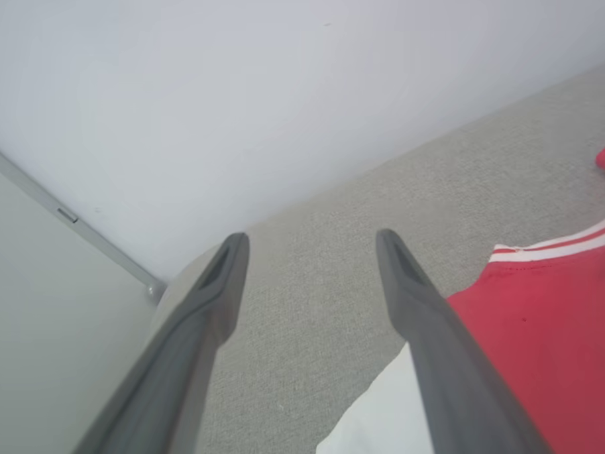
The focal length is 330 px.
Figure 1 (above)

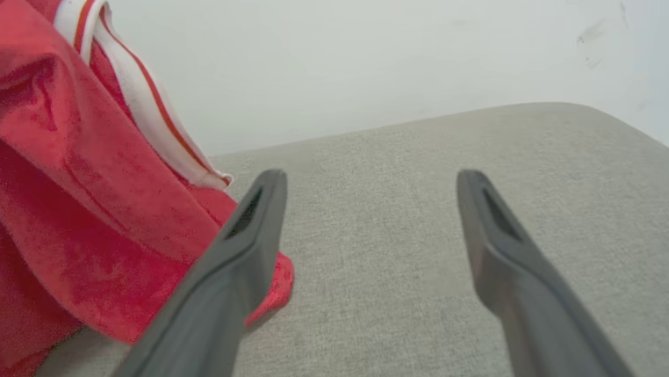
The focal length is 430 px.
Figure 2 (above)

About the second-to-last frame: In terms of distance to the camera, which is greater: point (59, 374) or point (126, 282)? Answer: point (126, 282)
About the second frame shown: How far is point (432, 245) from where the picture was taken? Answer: 29.8 centimeters
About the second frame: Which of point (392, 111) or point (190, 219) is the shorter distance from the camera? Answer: point (190, 219)
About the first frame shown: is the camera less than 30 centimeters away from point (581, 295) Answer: yes
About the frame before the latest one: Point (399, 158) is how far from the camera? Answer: 43.1 centimeters
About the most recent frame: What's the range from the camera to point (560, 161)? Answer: 36.6 centimeters
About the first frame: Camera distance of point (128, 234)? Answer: 67.0 centimeters
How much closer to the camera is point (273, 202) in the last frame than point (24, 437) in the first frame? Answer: 32.5 centimeters
